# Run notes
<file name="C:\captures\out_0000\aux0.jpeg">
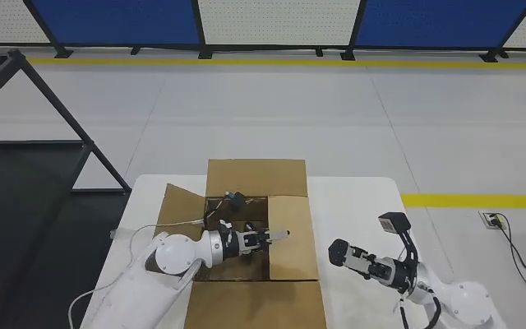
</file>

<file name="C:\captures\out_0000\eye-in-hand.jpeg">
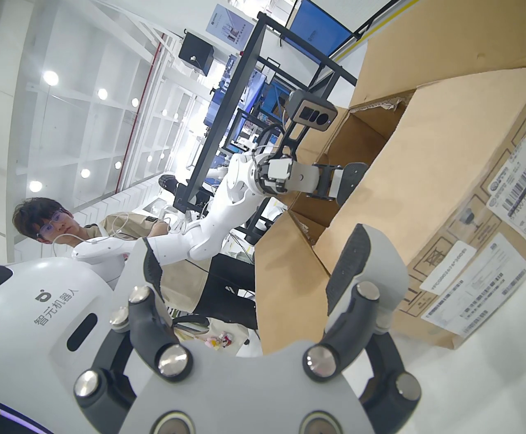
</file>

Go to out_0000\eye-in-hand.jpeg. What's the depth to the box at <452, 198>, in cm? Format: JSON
{"estimate_cm": 14}
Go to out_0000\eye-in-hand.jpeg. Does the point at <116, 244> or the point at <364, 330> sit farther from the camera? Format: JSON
{"estimate": "point at <116, 244>"}
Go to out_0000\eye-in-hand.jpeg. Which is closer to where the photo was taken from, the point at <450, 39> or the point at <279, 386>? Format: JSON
{"estimate": "point at <279, 386>"}
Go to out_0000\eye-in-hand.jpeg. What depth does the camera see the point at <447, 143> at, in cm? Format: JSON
{"estimate_cm": 16}
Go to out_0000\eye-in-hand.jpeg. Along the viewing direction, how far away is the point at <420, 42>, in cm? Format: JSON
{"estimate_cm": 21}
